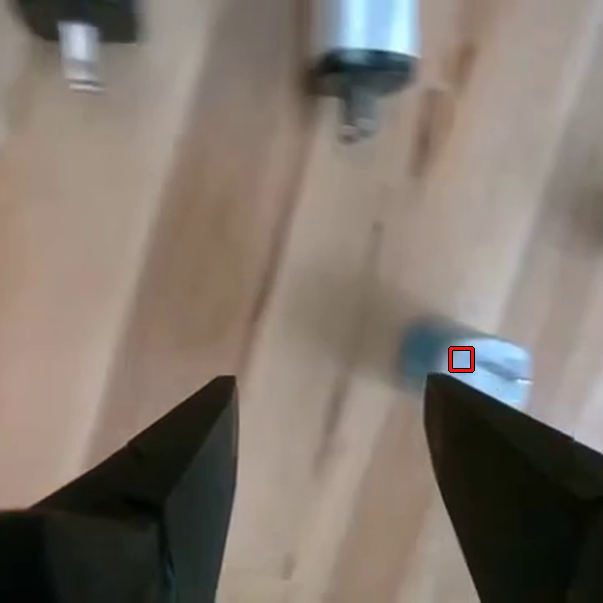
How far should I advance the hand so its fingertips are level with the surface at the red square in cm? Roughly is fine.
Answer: 6 centimetres.
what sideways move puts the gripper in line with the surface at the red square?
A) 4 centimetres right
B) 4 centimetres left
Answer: A)
